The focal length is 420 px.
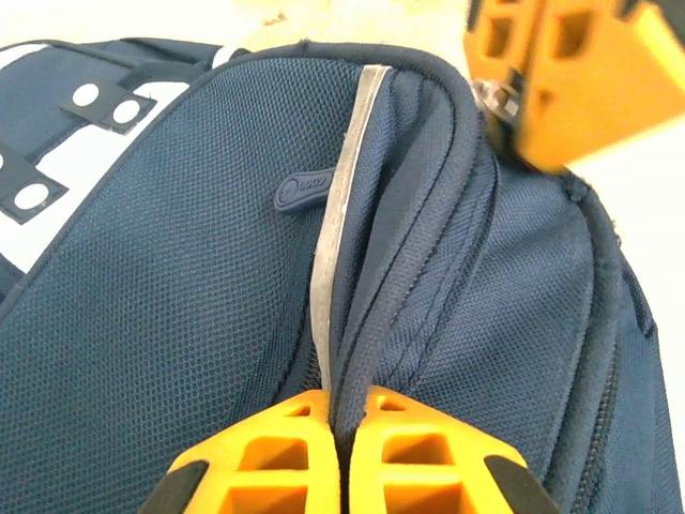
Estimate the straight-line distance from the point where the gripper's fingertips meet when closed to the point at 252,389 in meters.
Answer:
0.034

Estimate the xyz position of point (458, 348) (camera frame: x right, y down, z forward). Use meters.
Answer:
(0.030, 0.023, 0.104)

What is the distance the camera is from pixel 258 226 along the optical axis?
13.0 cm

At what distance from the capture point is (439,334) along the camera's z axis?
0.339 ft

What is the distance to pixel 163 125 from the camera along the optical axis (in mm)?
152

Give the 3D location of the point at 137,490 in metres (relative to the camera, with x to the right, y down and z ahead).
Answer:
(-0.054, 0.063, 0.111)

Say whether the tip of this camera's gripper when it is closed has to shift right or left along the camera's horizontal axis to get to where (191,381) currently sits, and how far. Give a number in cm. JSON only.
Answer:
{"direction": "left", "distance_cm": 4.4}

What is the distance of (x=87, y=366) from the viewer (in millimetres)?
127

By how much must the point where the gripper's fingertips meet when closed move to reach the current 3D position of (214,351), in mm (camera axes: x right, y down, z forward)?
(-38, -7, 27)

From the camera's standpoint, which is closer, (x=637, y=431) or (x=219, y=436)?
(x=219, y=436)

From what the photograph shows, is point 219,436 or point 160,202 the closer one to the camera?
point 219,436

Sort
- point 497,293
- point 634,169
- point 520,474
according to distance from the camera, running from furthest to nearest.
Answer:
point 634,169, point 497,293, point 520,474

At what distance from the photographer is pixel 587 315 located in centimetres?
11.0

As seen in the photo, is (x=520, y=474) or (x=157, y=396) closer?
(x=520, y=474)

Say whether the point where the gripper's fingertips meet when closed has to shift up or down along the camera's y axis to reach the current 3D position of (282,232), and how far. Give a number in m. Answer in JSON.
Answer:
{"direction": "up", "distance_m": 0.042}

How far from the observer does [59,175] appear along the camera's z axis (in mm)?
188

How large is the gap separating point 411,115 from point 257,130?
2.13 inches

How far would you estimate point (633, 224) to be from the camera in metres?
0.292

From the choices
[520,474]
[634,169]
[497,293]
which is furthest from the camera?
[634,169]

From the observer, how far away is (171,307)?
128mm

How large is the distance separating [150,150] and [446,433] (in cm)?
13.9

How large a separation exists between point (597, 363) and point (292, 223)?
91 millimetres

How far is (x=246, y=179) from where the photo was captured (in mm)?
136

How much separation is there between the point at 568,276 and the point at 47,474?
155mm

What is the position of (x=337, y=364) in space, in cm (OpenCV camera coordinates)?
(0.0, 2.1, 8.0)

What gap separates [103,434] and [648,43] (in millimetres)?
164
